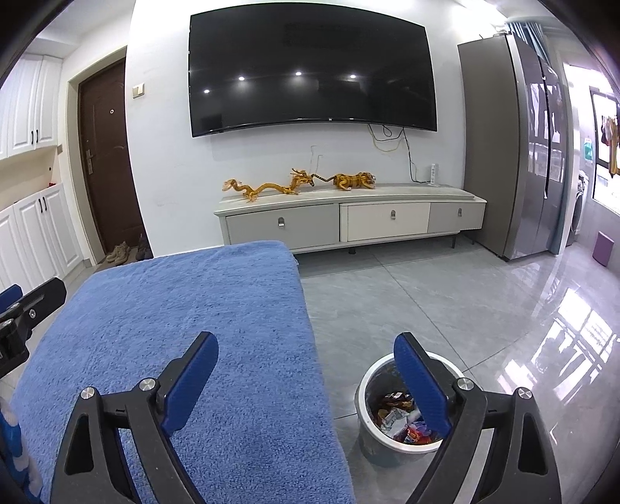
Is it the case that the point at (229, 256) lies farther from the camera than the point at (169, 324)?
Yes
Which has the lower depth value, the point at (480, 133) or the point at (416, 302)?
The point at (416, 302)
From the viewpoint of this shot, is the point at (169, 208) under 100 centimetres away?
No
